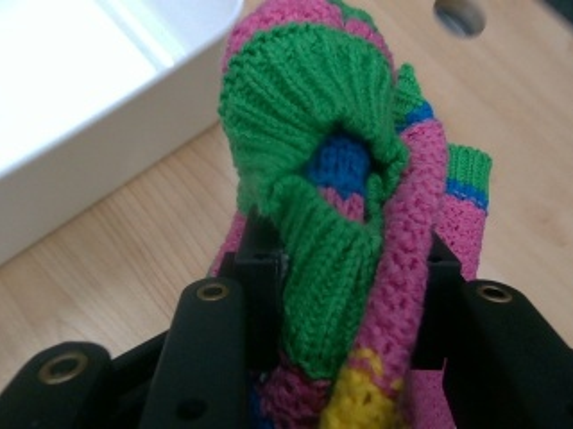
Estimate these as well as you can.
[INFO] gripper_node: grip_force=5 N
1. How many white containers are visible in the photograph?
One white container.
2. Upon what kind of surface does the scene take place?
The scene takes place on a light, wood-grained tabletop.
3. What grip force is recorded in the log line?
The recorded grip force is 5 N.
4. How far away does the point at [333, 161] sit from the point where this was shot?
approx. 8.3 cm
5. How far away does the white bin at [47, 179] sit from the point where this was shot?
approx. 17.3 cm
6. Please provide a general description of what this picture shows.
The picture shows a black gripper holding a bundle of multicoloured knitted fabric, with a white container nearby.
